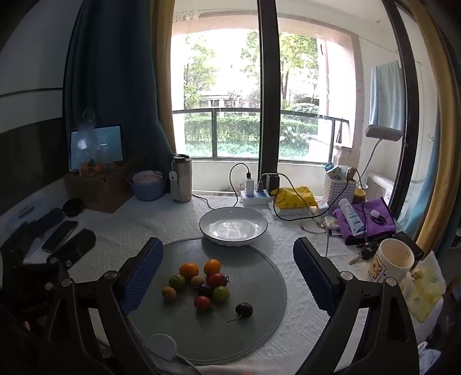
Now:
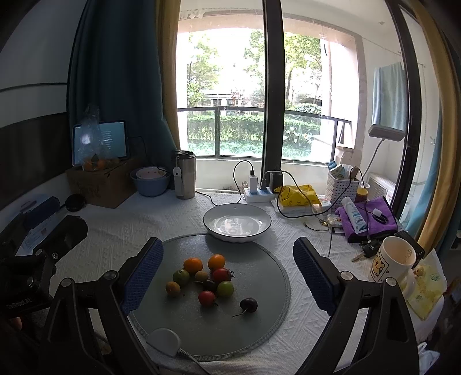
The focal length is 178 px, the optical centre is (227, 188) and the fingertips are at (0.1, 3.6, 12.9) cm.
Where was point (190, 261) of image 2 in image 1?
[186, 266]
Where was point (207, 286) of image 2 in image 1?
[203, 291]
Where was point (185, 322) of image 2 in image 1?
[182, 327]
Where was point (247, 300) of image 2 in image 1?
[242, 305]
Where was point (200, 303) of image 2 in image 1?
[196, 308]
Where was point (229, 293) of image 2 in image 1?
[225, 298]
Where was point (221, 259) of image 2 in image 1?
[216, 264]
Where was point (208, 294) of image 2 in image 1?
[203, 299]
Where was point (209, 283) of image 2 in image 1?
[205, 288]
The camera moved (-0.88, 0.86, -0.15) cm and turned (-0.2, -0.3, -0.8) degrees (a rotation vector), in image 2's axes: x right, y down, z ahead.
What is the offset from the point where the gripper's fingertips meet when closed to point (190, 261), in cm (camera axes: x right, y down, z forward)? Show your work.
In image 1: (186, 266)
Lens distortion: small
With the camera's turn undone = (186, 266) rotated by (0.2, 0.3, 0.8) degrees = (186, 265)
Parallax in x = 186 - 190 = -4 px, too small to triangulate
Estimated depth ≈ 31.4 cm
Right of the camera ≈ -7.2 cm
Down from the camera ≈ 13.9 cm
From the fingertips = (right, down, depth) - fingertips = (-7.2, 13.9, 31.4) - (0.1, 3.6, 12.9) = (-7.3, 10.3, 18.5) cm
Between the fingers? no
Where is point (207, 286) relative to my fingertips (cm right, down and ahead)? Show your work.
In image 1: (203, 291)
Lens distortion: too large to triangulate
Estimated depth ≈ 26.9 cm
Right of the camera ≈ -3.5 cm
Down from the camera ≈ 16.7 cm
From the fingertips = (right, down, depth) - fingertips = (-3.5, 16.7, 26.9) - (0.1, 3.6, 12.9) = (-3.6, 13.1, 14.0) cm
Between the fingers? no
